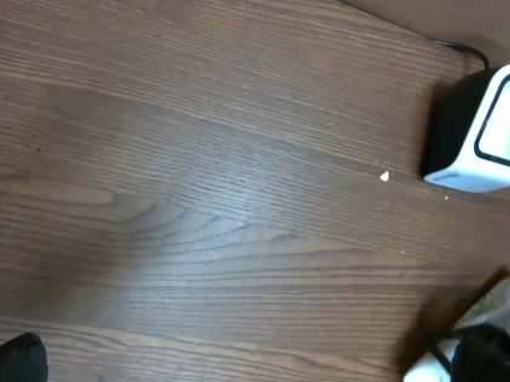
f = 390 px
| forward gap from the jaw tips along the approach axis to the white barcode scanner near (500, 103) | 32.0 cm |
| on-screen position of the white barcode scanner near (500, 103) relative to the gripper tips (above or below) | above |
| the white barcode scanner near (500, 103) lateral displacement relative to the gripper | 25.1 cm right |
